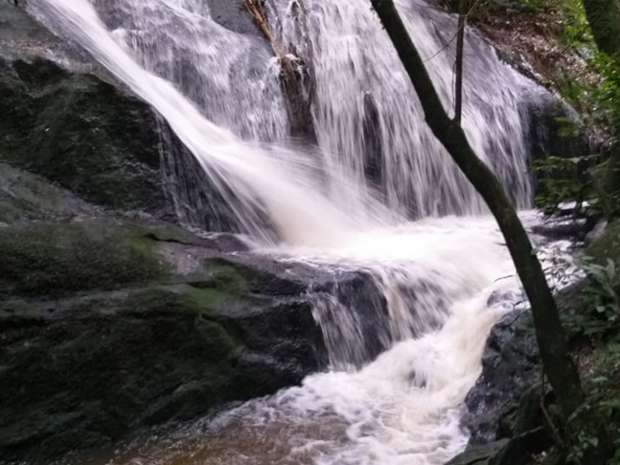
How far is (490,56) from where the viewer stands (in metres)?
10.9

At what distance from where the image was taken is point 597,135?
358 inches

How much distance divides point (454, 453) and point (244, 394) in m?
1.58

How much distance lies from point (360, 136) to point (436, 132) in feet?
21.0

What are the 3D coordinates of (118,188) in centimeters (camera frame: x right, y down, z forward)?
(-166, -38, 584)

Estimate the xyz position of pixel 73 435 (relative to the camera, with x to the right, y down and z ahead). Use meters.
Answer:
(-1.53, 1.31, 4.34)

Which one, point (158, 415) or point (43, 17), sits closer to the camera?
point (158, 415)

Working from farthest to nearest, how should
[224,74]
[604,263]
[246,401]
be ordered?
[224,74] → [246,401] → [604,263]

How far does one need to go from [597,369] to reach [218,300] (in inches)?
111

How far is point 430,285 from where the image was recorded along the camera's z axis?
6.02 m

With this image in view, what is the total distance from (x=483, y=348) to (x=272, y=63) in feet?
17.2

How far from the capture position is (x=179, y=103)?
790 cm

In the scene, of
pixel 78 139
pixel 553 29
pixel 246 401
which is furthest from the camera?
pixel 553 29

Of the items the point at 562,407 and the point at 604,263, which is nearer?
the point at 562,407

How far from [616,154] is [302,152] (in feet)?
13.8

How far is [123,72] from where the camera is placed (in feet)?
23.2

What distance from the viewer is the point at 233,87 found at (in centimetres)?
849

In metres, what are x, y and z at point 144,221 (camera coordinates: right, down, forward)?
(-1.41, -0.09, 5.71)

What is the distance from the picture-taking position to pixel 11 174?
5.42 metres

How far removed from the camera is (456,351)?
5.33m

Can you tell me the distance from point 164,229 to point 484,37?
784cm

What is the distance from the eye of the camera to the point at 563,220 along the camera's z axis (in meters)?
7.31
